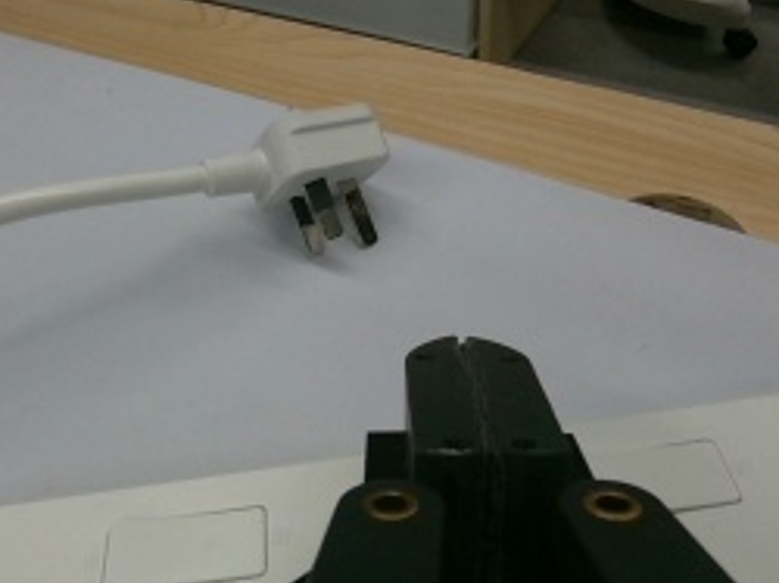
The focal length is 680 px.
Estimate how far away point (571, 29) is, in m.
1.598
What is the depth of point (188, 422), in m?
0.170
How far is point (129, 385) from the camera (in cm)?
17.9
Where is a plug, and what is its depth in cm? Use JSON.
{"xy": [319, 151], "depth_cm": 18.6}
